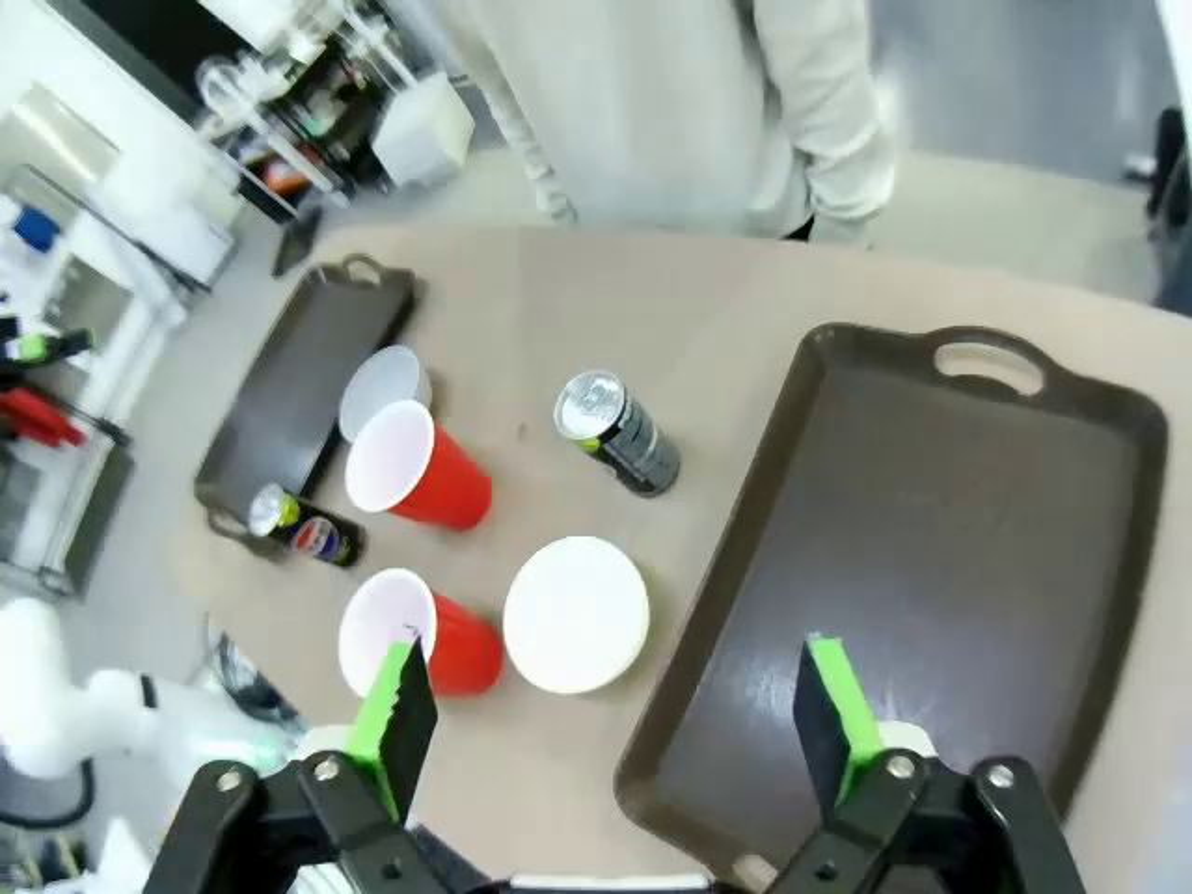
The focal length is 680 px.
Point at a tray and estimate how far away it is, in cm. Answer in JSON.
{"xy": [950, 522], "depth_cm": 41.3}
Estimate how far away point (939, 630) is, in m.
0.391
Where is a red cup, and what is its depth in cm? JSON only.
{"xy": [406, 466], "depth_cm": 54.3}
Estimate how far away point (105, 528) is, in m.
3.276
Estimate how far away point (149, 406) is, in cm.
347.5
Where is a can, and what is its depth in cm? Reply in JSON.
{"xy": [598, 414], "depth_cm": 44.5}
